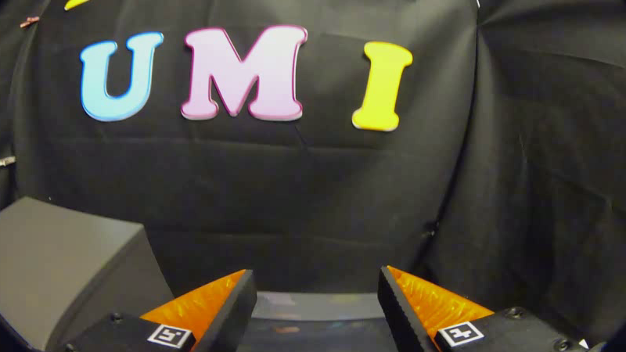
the spot at pixel (327,143) depth estimate	58.0 centimeters
more remote of the spot at pixel (296,213) and the spot at pixel (311,93)	the spot at pixel (296,213)
the spot at pixel (437,127) observed depth	60.4 centimeters
the spot at pixel (327,143)–the spot at pixel (296,213) distance	21.7 centimeters
range to the spot at pixel (295,264)	70.4 centimeters
